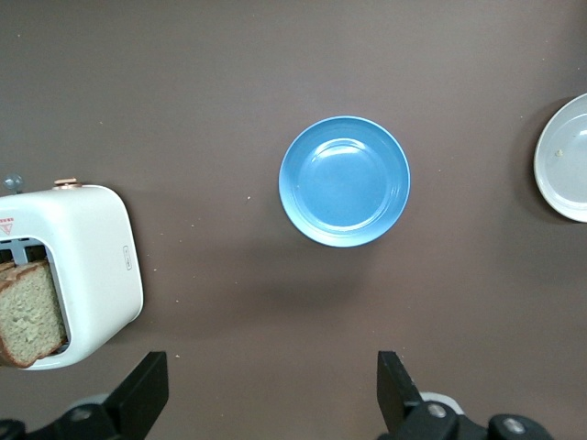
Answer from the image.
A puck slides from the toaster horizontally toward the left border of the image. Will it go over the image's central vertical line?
no
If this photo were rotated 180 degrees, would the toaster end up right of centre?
yes
